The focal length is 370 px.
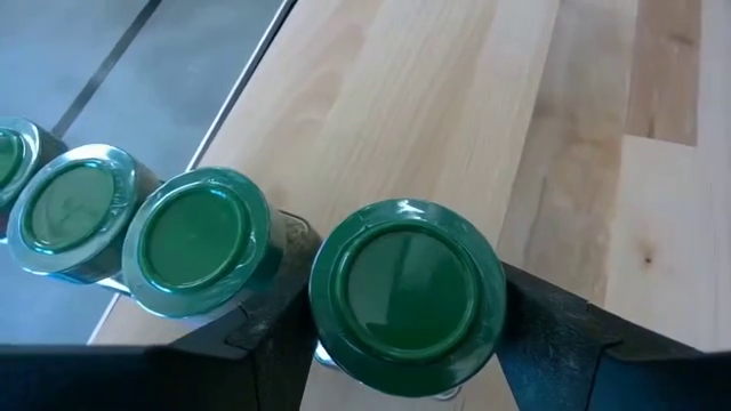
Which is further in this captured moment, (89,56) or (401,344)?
(89,56)

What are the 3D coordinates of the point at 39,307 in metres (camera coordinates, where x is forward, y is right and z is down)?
(1.211, -1.089, 0.328)

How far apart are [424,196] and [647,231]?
0.14m

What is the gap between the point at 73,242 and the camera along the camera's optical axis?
0.356 ft

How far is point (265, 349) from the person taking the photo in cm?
6.0

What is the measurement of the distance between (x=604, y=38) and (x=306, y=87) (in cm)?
23.8

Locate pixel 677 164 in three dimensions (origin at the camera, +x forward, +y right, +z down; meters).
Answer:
(0.241, 0.204, -0.029)

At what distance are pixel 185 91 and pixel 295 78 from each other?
151.3cm

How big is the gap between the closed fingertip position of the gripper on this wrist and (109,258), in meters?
0.09

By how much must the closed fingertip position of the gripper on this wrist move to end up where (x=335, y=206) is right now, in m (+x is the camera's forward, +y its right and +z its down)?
(0.111, -0.030, -0.021)

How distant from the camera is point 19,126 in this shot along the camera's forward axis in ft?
0.43

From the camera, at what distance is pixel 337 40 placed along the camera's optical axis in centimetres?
27.6

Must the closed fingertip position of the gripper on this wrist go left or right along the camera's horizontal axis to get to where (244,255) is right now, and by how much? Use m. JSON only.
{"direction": "left", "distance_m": 0.043}

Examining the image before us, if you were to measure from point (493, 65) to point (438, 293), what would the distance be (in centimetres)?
20.8

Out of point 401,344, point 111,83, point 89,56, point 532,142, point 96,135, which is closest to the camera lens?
point 401,344

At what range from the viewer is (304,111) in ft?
0.83

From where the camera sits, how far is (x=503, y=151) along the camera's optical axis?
0.22 metres

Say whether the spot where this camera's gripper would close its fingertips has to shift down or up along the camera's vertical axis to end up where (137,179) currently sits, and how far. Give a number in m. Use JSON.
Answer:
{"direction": "up", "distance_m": 0.028}

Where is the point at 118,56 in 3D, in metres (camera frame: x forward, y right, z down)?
(1.732, -1.184, -0.721)

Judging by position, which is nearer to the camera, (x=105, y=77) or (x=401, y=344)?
(x=401, y=344)

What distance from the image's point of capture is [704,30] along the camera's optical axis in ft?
0.91

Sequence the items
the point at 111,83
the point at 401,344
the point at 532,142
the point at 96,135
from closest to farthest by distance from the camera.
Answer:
the point at 401,344 < the point at 532,142 < the point at 96,135 < the point at 111,83

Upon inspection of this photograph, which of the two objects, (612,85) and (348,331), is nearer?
(348,331)

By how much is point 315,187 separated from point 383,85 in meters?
0.09

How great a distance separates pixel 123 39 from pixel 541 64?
84.41 inches

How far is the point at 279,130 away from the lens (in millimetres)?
250

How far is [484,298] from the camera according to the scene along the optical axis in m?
0.08
